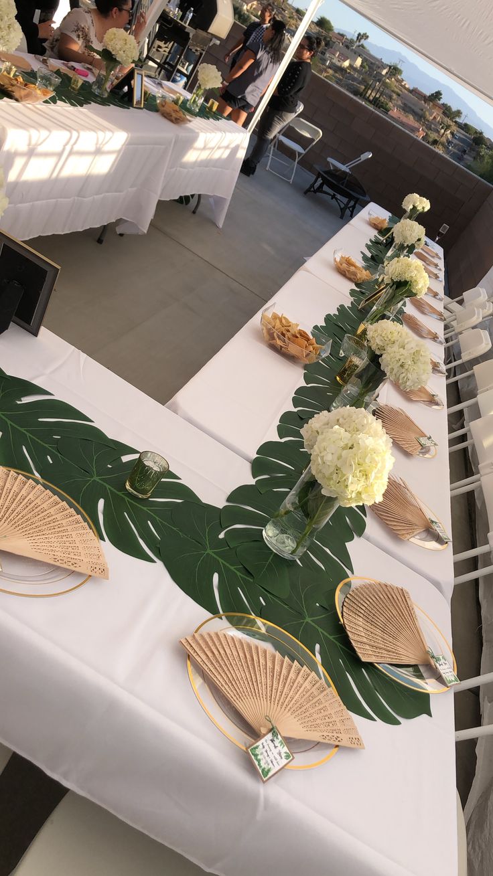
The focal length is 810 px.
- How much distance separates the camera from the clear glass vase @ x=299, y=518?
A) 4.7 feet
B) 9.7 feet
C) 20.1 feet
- A) 4.7 feet
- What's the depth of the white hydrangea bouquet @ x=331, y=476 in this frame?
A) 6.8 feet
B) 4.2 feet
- B) 4.2 feet
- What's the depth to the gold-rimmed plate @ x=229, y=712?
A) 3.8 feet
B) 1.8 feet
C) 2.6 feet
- A) 3.8 feet
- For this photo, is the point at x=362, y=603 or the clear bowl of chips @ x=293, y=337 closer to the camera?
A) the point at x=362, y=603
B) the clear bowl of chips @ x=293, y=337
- A) the point at x=362, y=603
